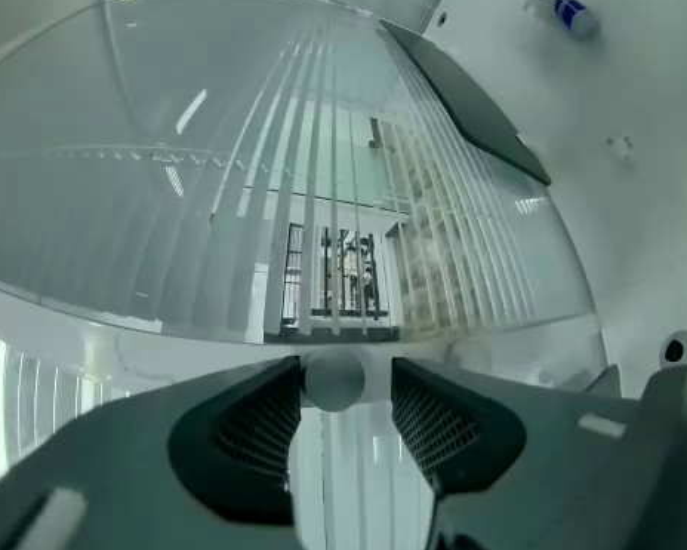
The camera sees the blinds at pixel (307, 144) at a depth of 19.9 centimeters.
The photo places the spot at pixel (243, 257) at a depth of 14.0 centimeters.
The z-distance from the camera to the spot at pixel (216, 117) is 17.9 centimeters.
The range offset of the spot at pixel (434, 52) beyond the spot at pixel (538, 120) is 12.9 centimeters.
